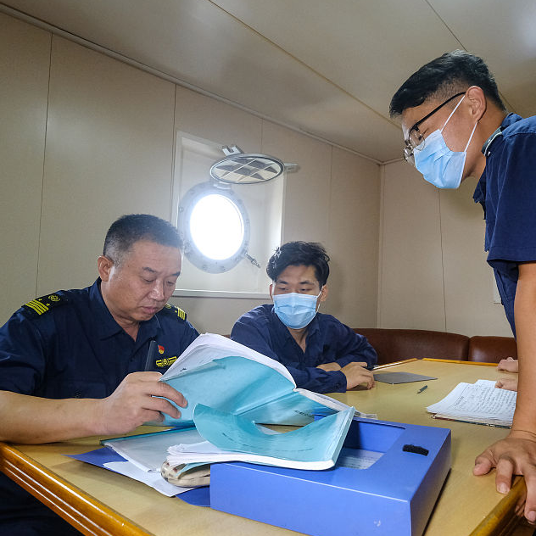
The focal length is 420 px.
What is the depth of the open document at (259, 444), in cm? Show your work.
Edges: (169, 448), (341, 449)
True size ≈ 26.3 cm
Apparent size = sqrt((341 - 169)^2 + (449 - 448)^2) = 172 px
Depth = focal length * true size / apparent size = 420 * 26.3 / 172 = 64.2 cm
